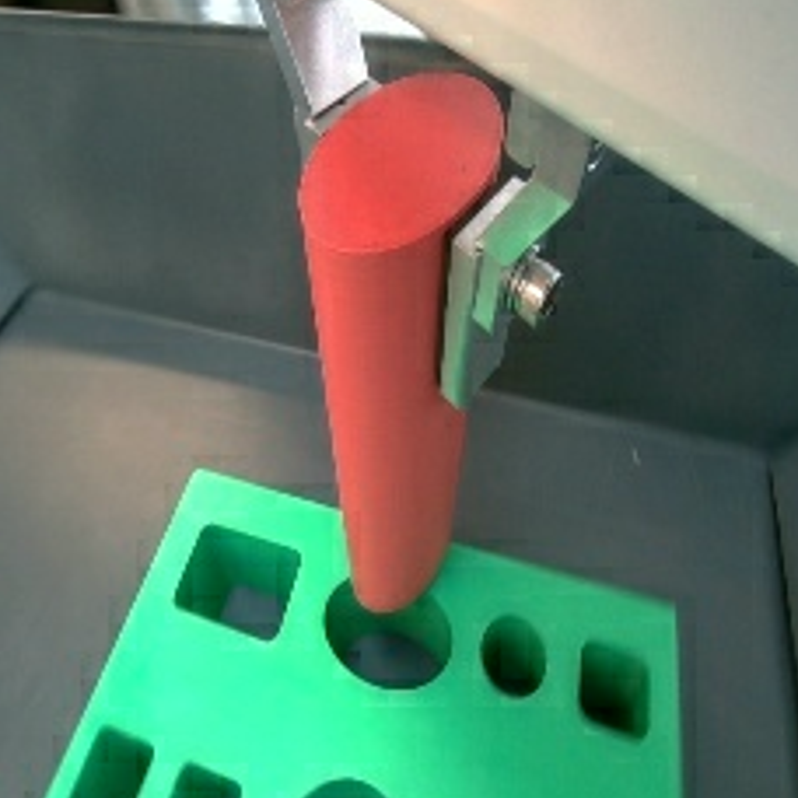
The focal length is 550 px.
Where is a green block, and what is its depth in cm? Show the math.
Pixel: (537, 722)
Edges: (103, 673), (677, 673)
Span in pixels = 677 - 103 = 574 px
Physical span ≈ 23.9 cm
Depth = focal length · physical span / span in pixels = 550 · 23.9 / 574 = 22.9 cm
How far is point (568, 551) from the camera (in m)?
0.30
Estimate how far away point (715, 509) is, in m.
0.31
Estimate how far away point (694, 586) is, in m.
0.29
